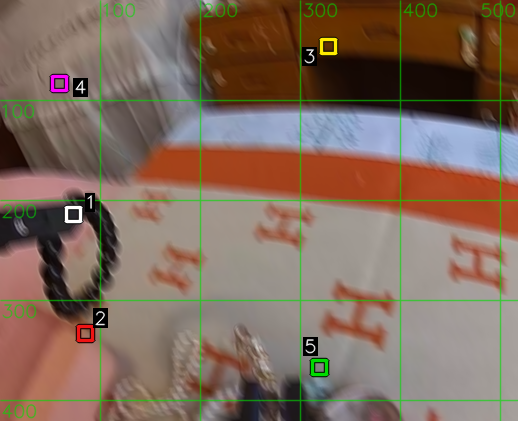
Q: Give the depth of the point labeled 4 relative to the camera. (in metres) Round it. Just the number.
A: 1.39
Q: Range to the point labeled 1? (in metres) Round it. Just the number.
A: 0.18
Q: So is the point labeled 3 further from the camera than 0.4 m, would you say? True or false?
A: True
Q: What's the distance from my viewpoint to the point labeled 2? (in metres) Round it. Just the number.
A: 0.25
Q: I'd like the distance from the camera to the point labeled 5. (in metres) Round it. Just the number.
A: 0.23
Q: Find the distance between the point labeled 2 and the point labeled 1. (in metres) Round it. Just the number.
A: 0.12
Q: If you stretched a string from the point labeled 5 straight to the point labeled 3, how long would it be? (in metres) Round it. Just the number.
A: 0.92
